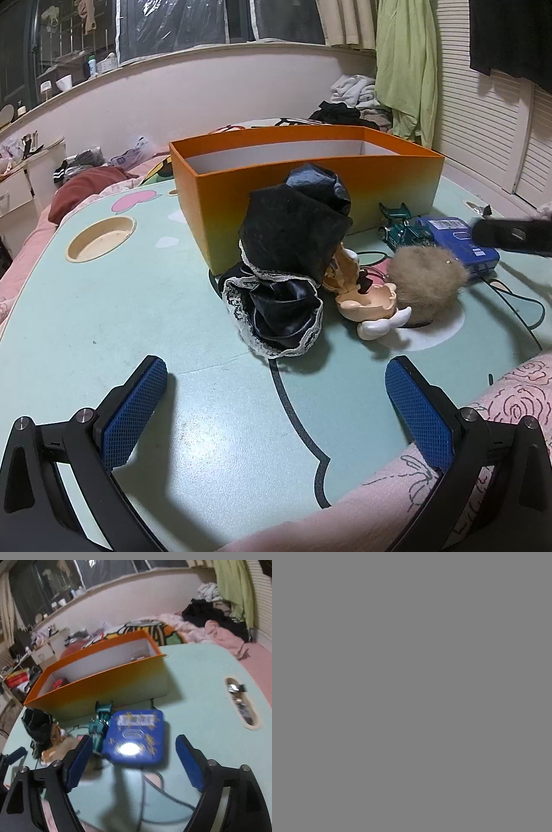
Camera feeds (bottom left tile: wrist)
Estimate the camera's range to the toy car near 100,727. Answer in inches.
around 5.8 inches

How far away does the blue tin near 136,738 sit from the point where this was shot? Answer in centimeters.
around 13.0 centimeters

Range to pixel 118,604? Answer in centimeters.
around 111.9 centimeters

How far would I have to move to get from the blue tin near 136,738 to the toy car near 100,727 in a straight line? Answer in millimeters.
around 47 millimeters

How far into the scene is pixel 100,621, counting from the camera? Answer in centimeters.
around 126.9 centimeters

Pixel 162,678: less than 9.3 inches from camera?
yes

